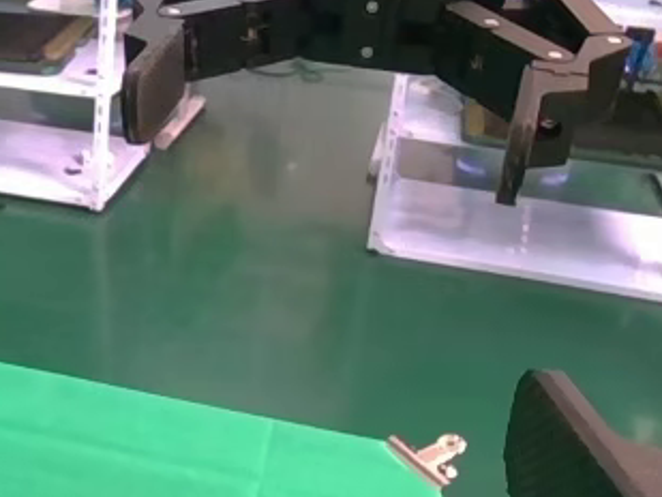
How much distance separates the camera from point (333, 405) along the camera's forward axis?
174.9 cm

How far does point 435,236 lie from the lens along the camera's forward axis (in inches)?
93.87

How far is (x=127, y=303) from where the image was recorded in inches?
76.82

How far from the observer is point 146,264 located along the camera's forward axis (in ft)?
6.924

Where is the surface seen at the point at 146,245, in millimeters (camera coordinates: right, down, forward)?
(-441, -8, 2193)

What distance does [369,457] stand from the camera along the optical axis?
2.432 ft

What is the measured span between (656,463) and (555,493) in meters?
0.018

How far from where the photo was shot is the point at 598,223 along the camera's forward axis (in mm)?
2577

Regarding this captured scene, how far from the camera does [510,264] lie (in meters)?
2.303

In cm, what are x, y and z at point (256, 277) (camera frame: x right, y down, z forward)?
(-17.6, 6.7, 212.7)

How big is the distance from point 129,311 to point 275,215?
1.980 ft

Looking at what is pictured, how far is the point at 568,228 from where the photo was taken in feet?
8.264

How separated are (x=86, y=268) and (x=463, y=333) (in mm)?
834

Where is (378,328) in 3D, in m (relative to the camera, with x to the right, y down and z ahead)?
(0.092, 0.172, 2.014)

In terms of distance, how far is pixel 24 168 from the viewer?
7.976 feet
